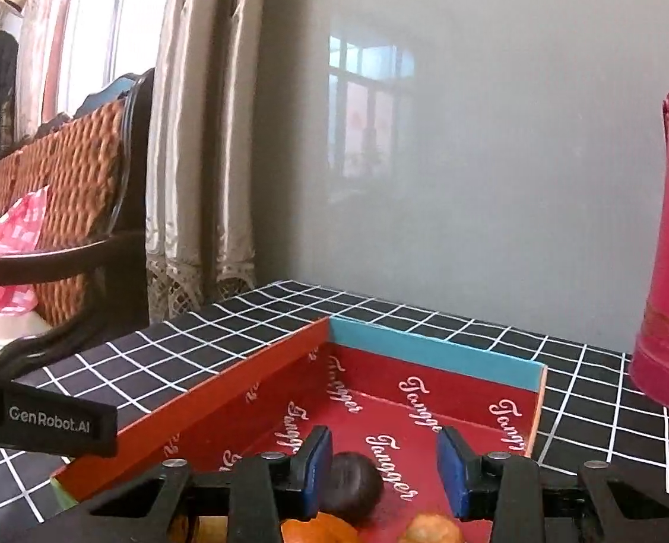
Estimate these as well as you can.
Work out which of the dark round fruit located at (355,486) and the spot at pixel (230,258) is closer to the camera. the dark round fruit located at (355,486)
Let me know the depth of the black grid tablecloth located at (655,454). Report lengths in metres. 0.234 m
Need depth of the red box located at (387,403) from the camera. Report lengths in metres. 0.316 m
